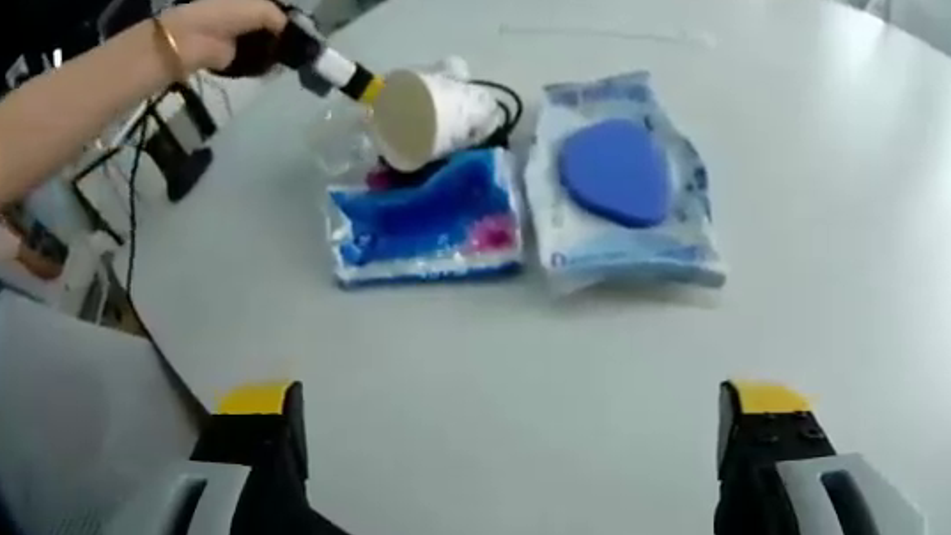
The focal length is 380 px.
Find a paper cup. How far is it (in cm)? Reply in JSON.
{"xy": [427, 116], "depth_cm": 23.2}
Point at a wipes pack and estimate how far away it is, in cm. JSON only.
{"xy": [617, 185], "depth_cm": 24.3}
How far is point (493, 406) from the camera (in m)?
0.174
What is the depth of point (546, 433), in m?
0.160
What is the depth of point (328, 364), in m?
0.200
